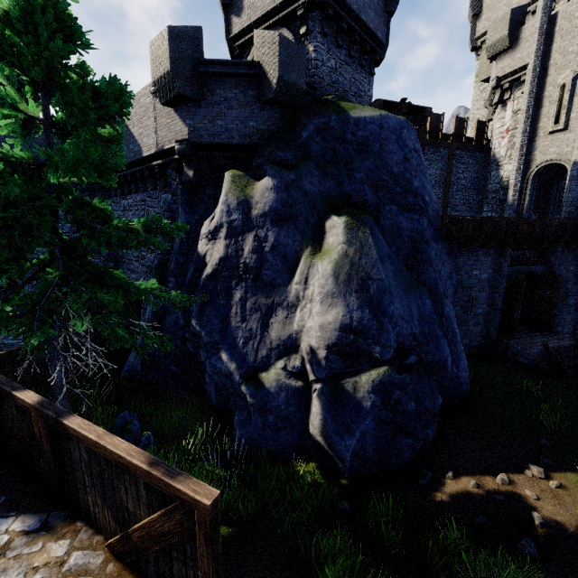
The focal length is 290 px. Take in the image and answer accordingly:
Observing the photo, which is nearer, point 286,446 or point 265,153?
point 286,446

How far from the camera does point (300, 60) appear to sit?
978 cm

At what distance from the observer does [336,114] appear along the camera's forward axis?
10.4 meters

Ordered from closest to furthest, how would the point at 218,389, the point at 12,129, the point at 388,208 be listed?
the point at 12,129 < the point at 218,389 < the point at 388,208

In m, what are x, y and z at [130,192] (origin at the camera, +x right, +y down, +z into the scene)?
(-8.21, -4.98, 14.96)

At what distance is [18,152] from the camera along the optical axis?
5648 mm

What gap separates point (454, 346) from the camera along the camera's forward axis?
9.71 metres

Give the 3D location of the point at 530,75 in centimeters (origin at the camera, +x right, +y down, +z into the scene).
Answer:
(1300, -1150, 1555)

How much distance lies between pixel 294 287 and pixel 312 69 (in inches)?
375

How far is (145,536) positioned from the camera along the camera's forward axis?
3195 millimetres

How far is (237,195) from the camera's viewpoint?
8.90 meters

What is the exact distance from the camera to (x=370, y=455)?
22.1 feet

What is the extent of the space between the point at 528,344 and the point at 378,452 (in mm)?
9176

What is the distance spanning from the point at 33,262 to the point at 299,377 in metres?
6.29

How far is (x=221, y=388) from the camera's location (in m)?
7.98

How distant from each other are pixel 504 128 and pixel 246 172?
56.7 ft

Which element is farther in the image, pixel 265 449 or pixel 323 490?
pixel 265 449

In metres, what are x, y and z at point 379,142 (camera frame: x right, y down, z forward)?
(3.21, -5.19, 10.23)

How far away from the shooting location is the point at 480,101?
23.0 metres

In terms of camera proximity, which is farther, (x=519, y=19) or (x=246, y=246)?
(x=519, y=19)

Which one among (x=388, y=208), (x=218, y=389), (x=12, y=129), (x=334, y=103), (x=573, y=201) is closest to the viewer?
(x=12, y=129)

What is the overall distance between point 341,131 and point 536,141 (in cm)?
1336

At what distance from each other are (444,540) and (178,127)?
1330 cm
